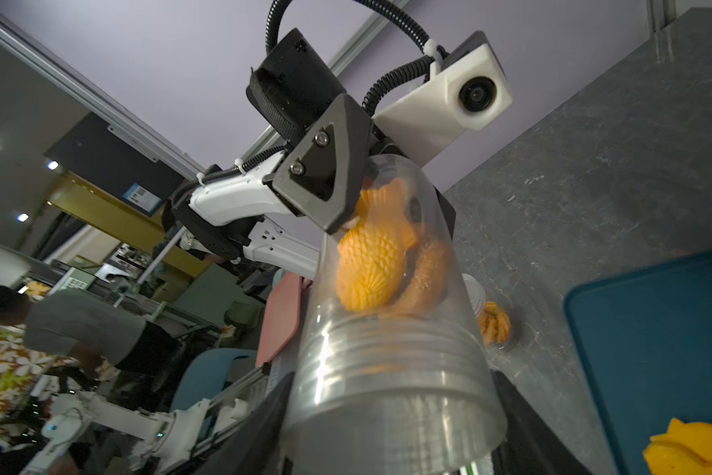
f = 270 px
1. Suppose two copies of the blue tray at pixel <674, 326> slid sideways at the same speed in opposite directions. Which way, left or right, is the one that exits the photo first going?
right
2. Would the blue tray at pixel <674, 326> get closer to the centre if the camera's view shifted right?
yes
